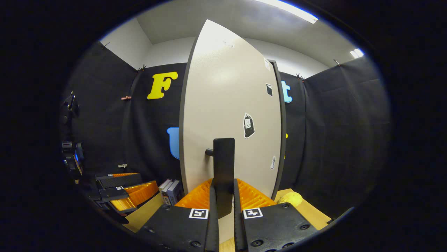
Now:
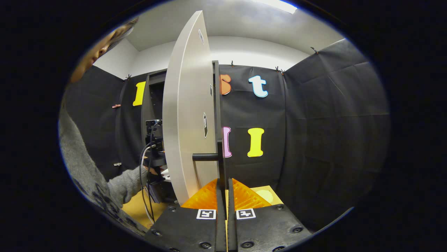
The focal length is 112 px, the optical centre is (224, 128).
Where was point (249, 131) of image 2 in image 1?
hidden
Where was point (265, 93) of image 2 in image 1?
[290, 98]
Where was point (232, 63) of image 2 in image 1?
hidden
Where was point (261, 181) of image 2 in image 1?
[281, 183]
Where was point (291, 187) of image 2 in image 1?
[307, 190]
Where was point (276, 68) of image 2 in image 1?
[297, 75]
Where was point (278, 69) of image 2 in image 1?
[299, 76]
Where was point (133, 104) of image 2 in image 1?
[148, 97]
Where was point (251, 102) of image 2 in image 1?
hidden
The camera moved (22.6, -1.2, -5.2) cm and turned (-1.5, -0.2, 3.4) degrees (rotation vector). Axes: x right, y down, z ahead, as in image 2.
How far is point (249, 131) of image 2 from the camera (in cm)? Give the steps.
Same point in image 1: hidden, so can't triangulate
Estimated depth: about 94.5 cm
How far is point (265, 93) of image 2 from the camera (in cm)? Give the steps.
Same point in image 1: (290, 98)
Lens distortion: too large to triangulate
Estimated depth: about 95.4 cm
